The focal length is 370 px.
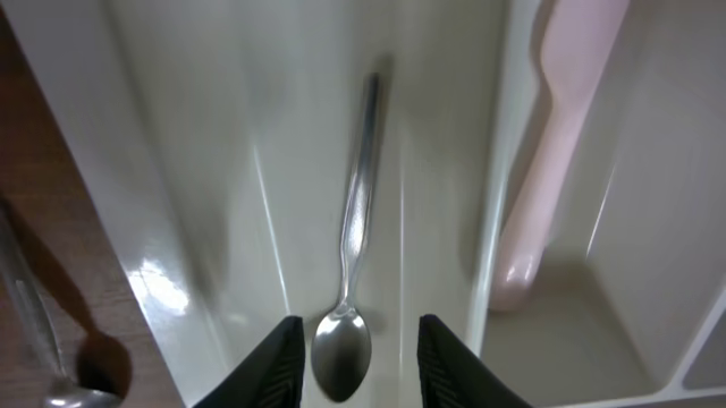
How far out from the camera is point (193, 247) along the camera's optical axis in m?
0.142

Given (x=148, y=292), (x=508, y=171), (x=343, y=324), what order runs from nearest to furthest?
(x=148, y=292) < (x=508, y=171) < (x=343, y=324)

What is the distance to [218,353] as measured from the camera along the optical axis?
0.108 m

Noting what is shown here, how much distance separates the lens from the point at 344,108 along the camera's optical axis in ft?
0.401

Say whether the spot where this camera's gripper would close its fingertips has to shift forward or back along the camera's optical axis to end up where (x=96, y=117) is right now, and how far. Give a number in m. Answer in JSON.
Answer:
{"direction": "back", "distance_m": 0.022}

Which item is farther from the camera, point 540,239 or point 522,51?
point 540,239

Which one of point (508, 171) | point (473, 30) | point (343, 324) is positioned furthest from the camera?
point (343, 324)

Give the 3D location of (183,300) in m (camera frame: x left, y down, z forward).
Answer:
(0.048, 0.026, 0.098)

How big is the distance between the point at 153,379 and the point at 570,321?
198 millimetres

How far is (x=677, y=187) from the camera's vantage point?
0.116 metres

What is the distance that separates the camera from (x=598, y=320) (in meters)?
0.158

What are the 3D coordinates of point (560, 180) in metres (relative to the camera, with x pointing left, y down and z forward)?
(-0.075, -0.009, 0.140)

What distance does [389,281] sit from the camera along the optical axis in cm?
15.9

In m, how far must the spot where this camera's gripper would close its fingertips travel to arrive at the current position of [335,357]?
0.079

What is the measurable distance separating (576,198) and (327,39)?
11.3cm

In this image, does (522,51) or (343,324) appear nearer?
(522,51)

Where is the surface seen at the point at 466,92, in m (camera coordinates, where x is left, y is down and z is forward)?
(-0.034, -0.038, 0.123)

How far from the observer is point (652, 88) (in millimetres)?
115

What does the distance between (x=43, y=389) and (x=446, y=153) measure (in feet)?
0.710

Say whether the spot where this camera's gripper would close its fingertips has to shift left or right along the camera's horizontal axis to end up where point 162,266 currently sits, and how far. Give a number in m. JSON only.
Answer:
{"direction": "left", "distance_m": 0.050}

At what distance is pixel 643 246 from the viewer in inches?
5.13

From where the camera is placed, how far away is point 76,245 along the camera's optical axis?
0.459ft

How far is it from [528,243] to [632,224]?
0.036 meters

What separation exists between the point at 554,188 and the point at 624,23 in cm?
5.8

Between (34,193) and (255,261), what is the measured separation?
0.080 meters

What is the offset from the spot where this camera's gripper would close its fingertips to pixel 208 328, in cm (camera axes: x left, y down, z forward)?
(4.3, 0.1, 0.9)

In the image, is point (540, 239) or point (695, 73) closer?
point (695, 73)
